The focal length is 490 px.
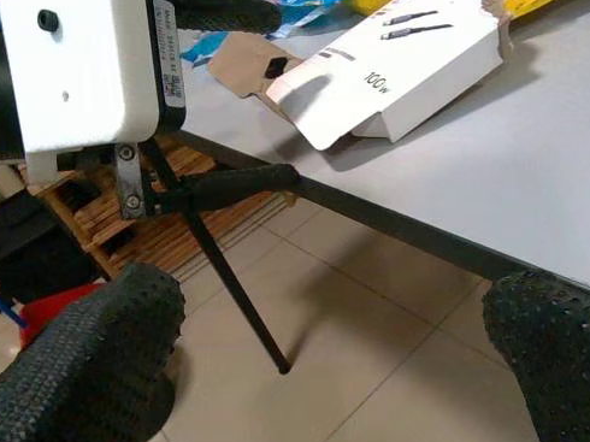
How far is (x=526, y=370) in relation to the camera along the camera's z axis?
0.282 feet

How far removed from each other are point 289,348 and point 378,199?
896 millimetres

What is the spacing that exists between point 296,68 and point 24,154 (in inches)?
6.62

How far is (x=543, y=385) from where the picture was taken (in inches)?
3.18

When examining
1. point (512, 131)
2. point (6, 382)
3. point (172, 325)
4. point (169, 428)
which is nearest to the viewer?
point (6, 382)

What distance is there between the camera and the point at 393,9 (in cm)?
28.4

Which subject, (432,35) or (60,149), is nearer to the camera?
(60,149)

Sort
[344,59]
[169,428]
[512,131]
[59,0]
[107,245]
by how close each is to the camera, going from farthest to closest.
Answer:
[107,245], [169,428], [344,59], [512,131], [59,0]

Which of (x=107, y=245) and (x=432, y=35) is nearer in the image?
(x=432, y=35)

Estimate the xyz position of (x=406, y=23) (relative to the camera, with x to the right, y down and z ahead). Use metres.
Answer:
(0.058, -0.102, 0.256)

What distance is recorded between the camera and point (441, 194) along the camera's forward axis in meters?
0.193

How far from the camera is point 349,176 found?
0.226 m

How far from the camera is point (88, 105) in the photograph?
14.1 cm

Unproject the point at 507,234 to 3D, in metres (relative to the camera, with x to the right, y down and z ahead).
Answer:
(0.073, 0.005, 0.165)

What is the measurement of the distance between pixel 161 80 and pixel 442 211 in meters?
0.110

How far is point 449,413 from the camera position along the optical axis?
2.719 ft

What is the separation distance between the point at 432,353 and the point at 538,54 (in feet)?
2.500

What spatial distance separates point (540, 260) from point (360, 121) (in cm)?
10.0

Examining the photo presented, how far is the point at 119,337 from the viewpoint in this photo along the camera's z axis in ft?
0.245

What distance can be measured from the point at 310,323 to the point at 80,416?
1.041 m

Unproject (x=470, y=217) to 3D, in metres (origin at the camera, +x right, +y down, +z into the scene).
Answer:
(0.064, -0.001, 0.178)

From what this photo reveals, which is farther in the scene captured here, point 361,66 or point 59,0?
point 361,66

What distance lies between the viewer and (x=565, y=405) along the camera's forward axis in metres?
0.075
